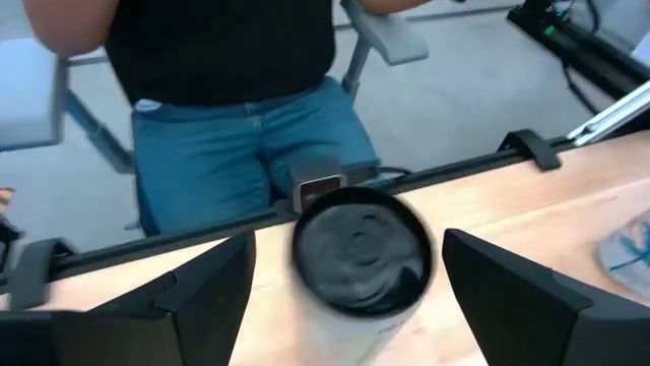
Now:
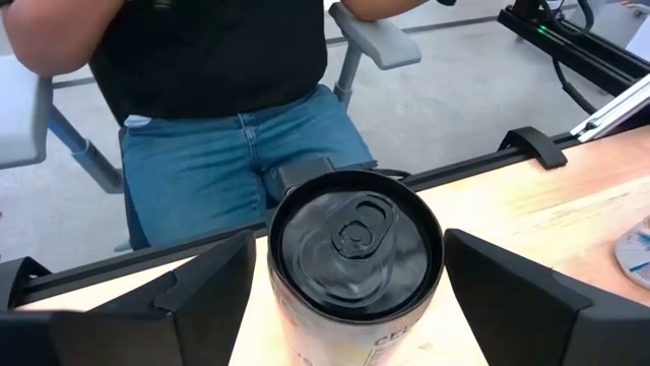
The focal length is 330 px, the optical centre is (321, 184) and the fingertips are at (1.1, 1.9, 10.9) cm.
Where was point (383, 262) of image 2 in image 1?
[385, 266]
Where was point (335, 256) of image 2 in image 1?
[344, 262]
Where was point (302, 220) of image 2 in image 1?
[314, 230]
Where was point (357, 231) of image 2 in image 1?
[363, 241]
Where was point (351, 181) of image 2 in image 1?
[358, 196]
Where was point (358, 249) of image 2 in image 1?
[364, 256]
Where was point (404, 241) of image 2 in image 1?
[403, 248]
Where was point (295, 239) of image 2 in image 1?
[307, 247]
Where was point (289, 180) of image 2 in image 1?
[298, 177]
